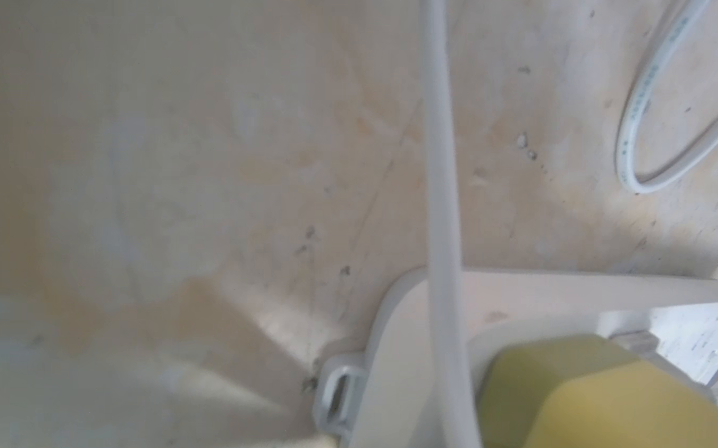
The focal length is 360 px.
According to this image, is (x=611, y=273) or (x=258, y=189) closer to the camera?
(x=258, y=189)

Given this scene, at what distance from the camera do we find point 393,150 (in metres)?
0.07

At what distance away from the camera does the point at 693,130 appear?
4.63 inches

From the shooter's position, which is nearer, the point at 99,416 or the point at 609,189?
the point at 99,416

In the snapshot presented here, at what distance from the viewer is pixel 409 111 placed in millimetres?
68

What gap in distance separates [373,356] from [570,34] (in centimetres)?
8.0

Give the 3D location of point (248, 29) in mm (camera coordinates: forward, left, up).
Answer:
(53, 15, 25)

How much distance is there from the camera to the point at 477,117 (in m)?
0.08

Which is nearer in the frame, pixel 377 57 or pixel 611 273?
pixel 377 57

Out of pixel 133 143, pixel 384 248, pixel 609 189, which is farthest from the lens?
pixel 609 189

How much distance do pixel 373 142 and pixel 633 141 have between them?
8.5 centimetres

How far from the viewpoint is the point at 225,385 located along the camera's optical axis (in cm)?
7.0

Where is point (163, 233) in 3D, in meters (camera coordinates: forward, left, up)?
(0.057, 0.030, -0.002)

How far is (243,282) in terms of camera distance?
6.5 centimetres

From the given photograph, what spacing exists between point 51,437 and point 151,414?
0.02 m

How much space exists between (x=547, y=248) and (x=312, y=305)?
0.253ft

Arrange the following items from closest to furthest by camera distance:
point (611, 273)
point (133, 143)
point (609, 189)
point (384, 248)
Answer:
point (133, 143)
point (384, 248)
point (609, 189)
point (611, 273)

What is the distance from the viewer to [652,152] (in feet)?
0.36

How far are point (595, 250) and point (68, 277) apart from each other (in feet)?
0.47

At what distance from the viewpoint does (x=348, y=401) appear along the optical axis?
0.08m

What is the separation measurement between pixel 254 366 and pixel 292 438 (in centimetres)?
2.6

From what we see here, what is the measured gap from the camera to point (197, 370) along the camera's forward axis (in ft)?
0.22

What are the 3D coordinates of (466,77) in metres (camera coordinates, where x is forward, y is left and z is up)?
(0.071, -0.022, 0.027)
